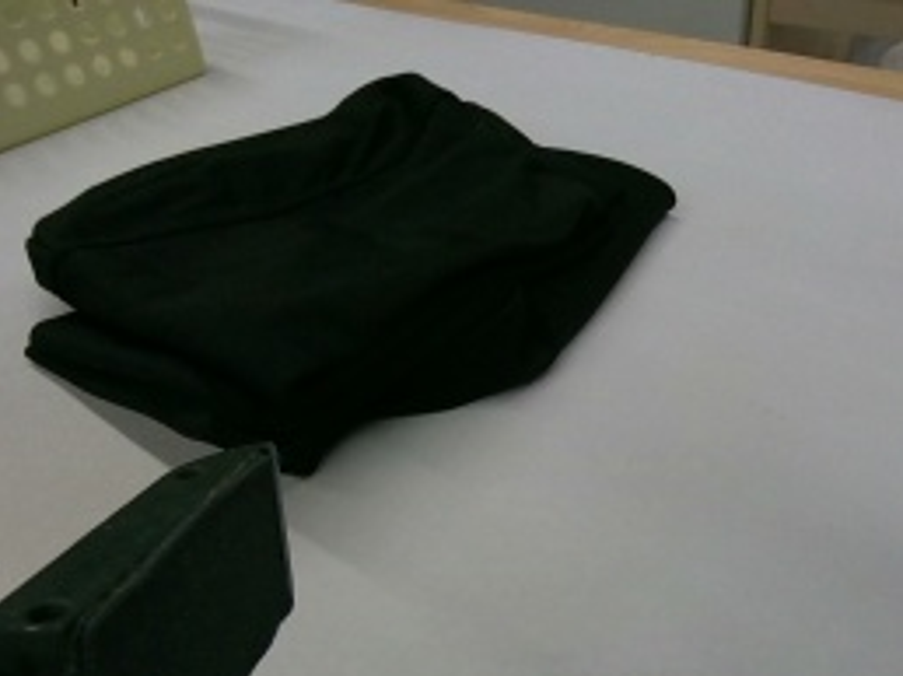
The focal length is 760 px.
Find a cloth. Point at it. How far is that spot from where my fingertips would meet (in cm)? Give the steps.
Where the fingertips would meet: at (625, 478), depth ~ 11.2 cm
Cloth: at (351, 264), depth ~ 22.1 cm
Ahead = object depth - fingertip depth = 22.1 - 11.2 = 10.9 cm
Right of the fingertips ~ -7.1 cm
Down from the fingertips ~ -5.4 cm
Straight-line distance = sqrt(ahead**2 + right**2 + down**2) = sqrt(10.9**2 + (-7.1)**2 + (-5.4)**2) = 14.1 cm
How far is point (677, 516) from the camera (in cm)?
18.1
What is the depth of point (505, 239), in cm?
22.6
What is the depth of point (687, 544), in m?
0.175
